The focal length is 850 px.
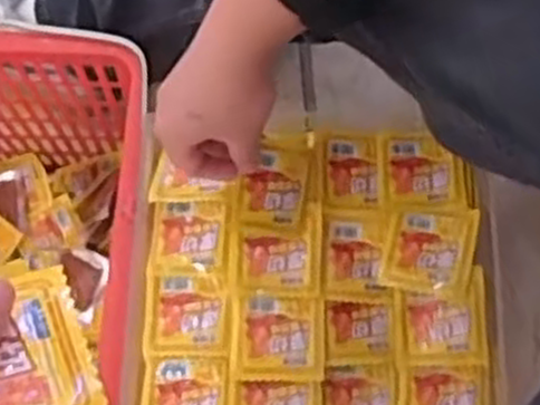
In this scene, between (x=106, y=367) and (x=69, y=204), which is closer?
(x=106, y=367)

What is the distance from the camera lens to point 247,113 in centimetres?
53.7

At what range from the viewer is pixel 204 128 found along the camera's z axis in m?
0.543

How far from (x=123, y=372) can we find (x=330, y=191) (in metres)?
0.204

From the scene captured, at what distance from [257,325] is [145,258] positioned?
0.101m

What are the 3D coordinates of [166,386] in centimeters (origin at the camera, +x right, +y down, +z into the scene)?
(-7.3, 13.3, 65.0)

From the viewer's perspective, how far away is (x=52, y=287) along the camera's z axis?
0.322 m

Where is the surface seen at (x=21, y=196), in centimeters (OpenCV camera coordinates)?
(-26.7, -0.9, 95.9)

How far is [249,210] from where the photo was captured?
61.4 cm

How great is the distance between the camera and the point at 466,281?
624 millimetres

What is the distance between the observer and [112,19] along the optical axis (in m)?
0.772

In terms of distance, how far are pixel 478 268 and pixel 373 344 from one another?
0.320ft

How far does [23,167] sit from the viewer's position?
3.119 feet

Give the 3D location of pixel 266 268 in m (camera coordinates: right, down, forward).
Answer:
(-0.001, 0.048, 0.654)

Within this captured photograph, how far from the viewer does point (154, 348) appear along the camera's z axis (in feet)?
2.152

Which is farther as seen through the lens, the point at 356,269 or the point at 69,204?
the point at 69,204

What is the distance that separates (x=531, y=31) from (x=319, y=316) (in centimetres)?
27.7

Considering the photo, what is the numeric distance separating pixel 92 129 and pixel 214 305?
32.4cm

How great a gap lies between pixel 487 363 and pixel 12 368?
1.351 ft

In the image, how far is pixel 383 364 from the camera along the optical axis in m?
0.644
